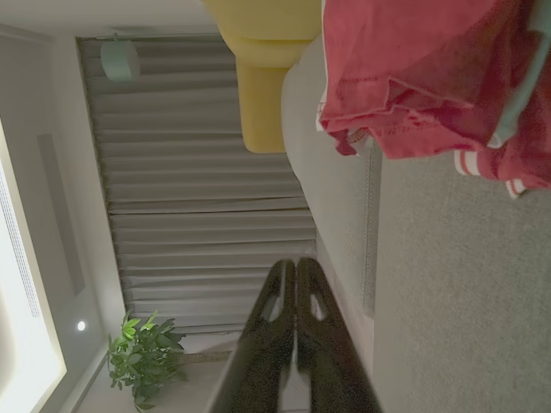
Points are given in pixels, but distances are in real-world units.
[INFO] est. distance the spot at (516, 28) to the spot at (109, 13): 2.86m
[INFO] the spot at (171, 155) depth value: 3.73m
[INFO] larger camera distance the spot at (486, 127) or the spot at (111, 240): The spot at (111, 240)
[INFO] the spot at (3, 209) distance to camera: 2.90m
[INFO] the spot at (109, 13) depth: 2.53m
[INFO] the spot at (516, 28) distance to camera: 0.13m
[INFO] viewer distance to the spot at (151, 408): 3.20m
